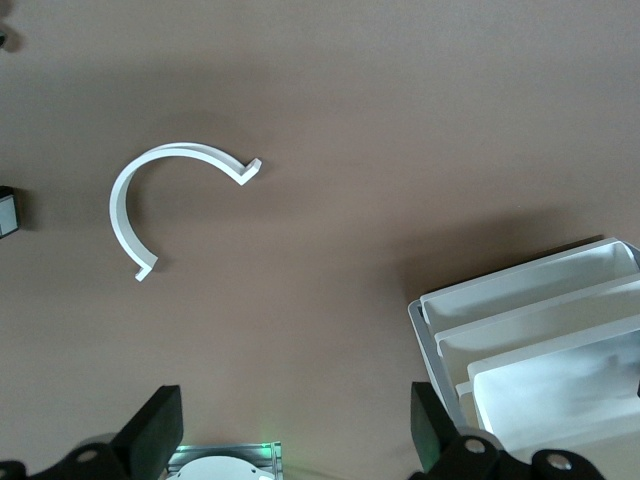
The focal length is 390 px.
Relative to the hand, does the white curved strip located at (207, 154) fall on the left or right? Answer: Left
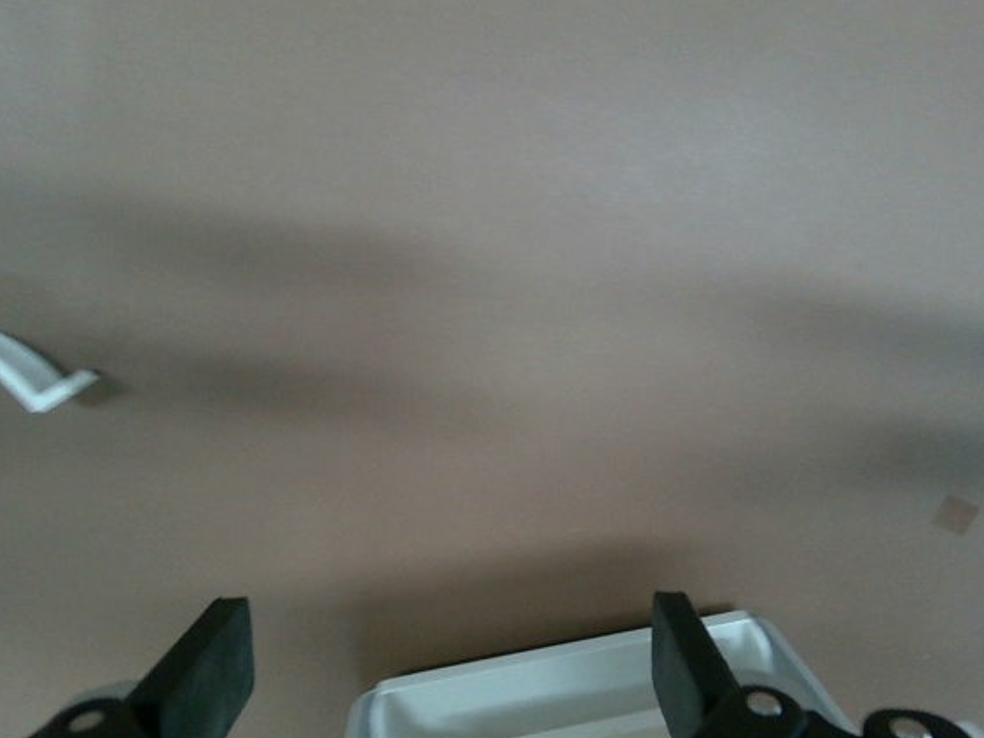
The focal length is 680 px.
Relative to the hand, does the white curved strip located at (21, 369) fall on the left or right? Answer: Left
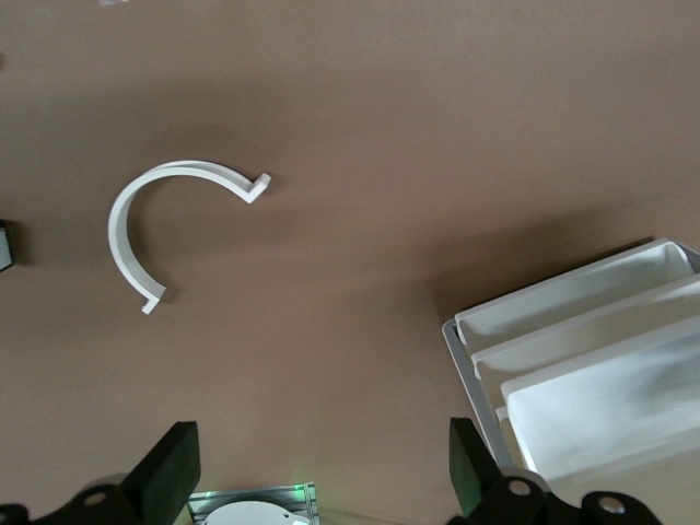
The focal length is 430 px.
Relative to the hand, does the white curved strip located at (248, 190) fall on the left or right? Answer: Left
